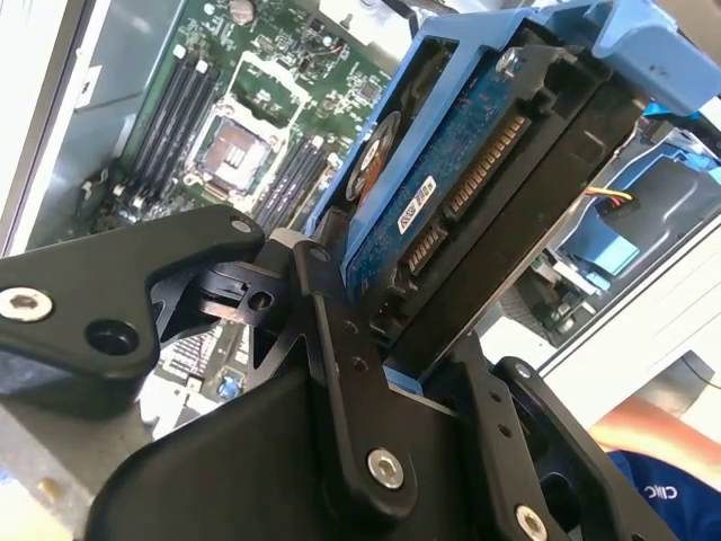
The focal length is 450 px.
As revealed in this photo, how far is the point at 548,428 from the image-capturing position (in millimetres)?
105

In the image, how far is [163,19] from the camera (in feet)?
1.198

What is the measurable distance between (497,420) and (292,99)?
1.286 feet

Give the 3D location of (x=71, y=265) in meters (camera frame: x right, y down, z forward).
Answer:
(-0.049, 0.000, 0.075)

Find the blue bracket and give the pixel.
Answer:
[499, 27]

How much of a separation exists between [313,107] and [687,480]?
0.950 metres

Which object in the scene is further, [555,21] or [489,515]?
[555,21]

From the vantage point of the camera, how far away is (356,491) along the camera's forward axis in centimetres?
6.0

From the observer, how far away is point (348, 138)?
440 mm

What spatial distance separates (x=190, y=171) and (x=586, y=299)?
0.392 meters

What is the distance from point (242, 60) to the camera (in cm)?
40.2

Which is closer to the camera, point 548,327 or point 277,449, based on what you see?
point 277,449

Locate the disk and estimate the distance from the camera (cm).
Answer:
(451, 191), 10.1 cm

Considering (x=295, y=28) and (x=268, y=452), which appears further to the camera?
(x=295, y=28)

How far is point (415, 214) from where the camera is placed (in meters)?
0.110

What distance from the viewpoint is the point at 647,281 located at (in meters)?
0.338

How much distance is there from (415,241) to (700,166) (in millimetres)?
329

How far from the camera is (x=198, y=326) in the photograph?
10.3 centimetres

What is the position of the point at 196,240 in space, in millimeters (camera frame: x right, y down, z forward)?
(-35, -6, 96)
